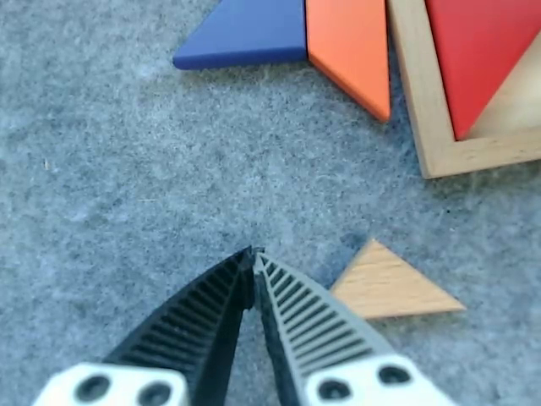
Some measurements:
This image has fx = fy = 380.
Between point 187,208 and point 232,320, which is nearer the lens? point 232,320
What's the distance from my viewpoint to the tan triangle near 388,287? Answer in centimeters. 11.5 cm
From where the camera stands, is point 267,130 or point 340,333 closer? point 340,333
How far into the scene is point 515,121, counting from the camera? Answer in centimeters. 11.5 cm
